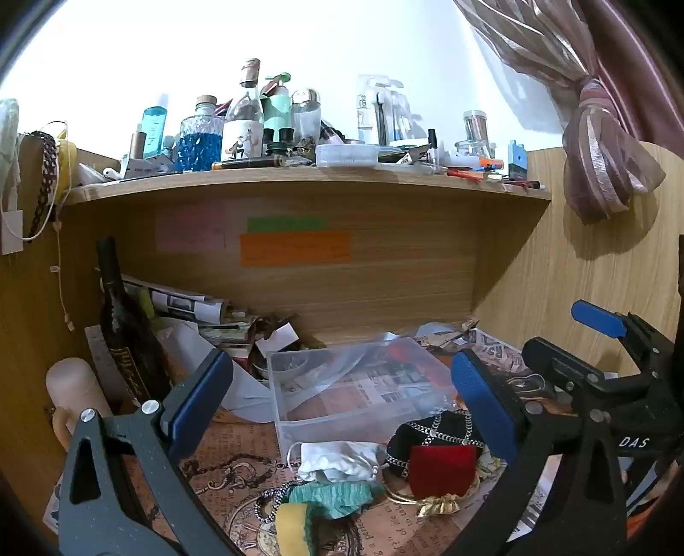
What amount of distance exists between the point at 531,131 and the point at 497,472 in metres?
0.61

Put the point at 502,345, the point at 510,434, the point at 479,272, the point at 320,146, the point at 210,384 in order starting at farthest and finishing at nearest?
the point at 479,272 > the point at 502,345 > the point at 320,146 > the point at 210,384 > the point at 510,434

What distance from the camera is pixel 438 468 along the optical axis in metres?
0.21

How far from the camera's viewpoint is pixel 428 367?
0.40 metres

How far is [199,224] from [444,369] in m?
0.49

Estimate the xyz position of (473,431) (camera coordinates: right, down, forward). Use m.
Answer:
(0.160, 0.188, 0.248)

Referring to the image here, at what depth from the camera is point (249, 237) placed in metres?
0.46

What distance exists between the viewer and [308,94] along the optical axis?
12.83 inches

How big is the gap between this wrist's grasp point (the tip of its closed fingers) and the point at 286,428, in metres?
0.18

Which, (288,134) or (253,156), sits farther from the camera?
(288,134)

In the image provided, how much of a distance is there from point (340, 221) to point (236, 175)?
0.28 m

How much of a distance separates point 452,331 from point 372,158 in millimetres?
495

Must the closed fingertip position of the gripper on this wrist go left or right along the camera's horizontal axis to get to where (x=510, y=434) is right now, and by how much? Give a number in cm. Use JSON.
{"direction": "right", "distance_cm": 4.8}

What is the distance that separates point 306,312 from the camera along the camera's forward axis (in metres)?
0.52

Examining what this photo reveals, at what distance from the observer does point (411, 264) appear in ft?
1.79

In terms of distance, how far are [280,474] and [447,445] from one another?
198 millimetres

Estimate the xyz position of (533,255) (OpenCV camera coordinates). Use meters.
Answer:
(0.362, -0.040, 0.402)

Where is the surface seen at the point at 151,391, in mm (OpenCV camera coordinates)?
(-247, 148, 249)

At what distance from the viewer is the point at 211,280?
0.46 m

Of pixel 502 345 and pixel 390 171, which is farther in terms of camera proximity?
pixel 502 345

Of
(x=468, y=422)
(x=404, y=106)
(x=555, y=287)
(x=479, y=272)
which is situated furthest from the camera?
(x=479, y=272)

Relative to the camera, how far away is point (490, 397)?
0.07 m

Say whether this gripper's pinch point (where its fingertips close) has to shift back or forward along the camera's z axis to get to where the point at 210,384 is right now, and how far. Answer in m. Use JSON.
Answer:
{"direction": "back", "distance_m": 0.050}

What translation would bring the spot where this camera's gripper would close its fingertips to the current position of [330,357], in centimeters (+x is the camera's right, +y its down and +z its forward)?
(-2.0, 9.9, 29.1)

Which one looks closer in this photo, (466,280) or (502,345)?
(502,345)

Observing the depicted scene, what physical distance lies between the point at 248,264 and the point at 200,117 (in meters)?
0.28

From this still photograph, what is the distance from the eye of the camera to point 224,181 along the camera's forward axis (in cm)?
23.7
